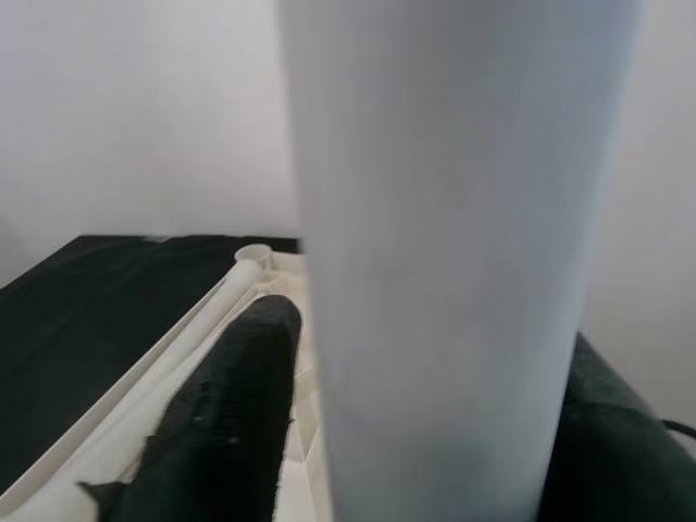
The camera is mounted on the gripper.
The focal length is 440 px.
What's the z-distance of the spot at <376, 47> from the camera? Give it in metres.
0.046 m
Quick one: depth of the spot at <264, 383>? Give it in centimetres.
7.1 cm
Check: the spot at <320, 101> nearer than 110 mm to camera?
yes
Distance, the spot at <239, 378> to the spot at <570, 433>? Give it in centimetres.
4.9 cm
